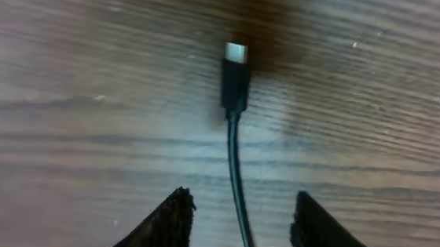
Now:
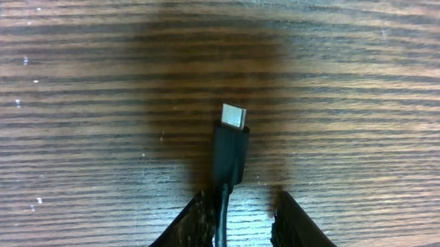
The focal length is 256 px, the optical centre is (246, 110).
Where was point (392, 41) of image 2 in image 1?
out of view
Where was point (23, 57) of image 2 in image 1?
out of view
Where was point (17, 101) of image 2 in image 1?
out of view
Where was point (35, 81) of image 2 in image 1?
out of view
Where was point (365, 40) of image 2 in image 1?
out of view
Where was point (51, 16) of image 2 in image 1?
out of view
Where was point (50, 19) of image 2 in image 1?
out of view
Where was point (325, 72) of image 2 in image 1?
out of view
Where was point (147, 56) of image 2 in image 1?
out of view
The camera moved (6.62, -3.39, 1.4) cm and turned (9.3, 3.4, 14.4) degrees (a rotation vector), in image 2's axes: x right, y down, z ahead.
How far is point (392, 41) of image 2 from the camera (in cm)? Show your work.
Match in image 1: out of view, so can't triangulate
Depth ≈ 8.6 cm
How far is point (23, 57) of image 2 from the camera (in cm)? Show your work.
Match in image 1: out of view, so can't triangulate
Depth ≈ 7.7 cm
